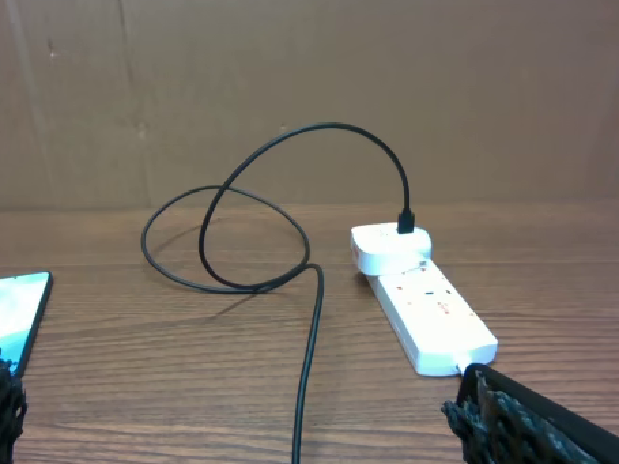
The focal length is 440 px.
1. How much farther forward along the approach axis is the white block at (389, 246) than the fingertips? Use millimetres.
roughly 287 millimetres
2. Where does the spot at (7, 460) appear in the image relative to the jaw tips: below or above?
below
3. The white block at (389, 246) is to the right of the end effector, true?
yes
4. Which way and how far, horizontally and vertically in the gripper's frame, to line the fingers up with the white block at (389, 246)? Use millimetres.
right by 130 millimetres, down by 117 millimetres
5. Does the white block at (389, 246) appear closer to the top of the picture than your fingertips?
yes
